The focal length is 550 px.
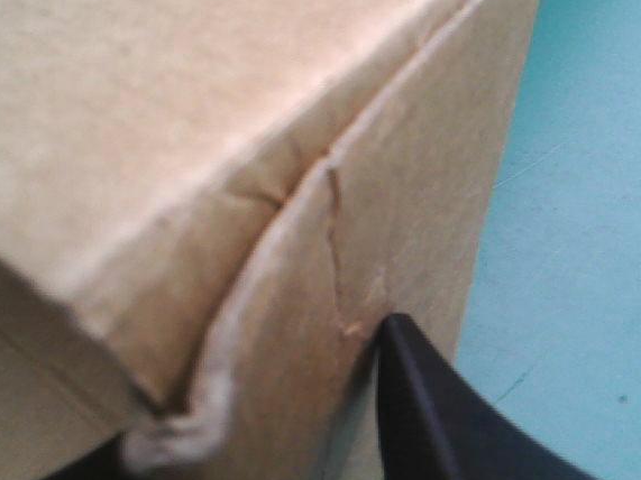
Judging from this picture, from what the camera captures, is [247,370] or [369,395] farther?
[369,395]

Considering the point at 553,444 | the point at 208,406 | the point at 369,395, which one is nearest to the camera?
the point at 208,406

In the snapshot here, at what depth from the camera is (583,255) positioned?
9.77 inches

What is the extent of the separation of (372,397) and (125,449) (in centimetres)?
6.6

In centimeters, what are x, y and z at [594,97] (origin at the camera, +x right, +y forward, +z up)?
(14.3, 29.0, 7.5)

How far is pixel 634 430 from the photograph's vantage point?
0.700 feet

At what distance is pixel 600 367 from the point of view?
0.739 ft

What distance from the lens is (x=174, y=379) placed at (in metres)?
0.065

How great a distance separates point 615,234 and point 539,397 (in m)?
0.083

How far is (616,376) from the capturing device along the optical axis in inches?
8.77

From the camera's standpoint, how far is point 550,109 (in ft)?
0.952

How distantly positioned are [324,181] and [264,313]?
0.059ft

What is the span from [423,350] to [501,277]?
16.0cm

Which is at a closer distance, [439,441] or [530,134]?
[439,441]

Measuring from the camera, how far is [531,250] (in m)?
0.253

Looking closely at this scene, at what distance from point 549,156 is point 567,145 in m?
0.011

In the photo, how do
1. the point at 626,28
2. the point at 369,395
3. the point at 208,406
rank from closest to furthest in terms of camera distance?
the point at 208,406 < the point at 369,395 < the point at 626,28

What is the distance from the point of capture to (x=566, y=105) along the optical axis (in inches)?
11.41

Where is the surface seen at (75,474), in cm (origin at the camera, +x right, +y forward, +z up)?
(-2.8, 6.5, -2.7)

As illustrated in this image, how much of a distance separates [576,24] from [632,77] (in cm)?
5.0

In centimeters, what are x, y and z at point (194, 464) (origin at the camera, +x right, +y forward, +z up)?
(-1.4, 6.5, -2.6)

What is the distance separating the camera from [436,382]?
91 millimetres

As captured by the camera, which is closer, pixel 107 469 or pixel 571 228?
pixel 107 469
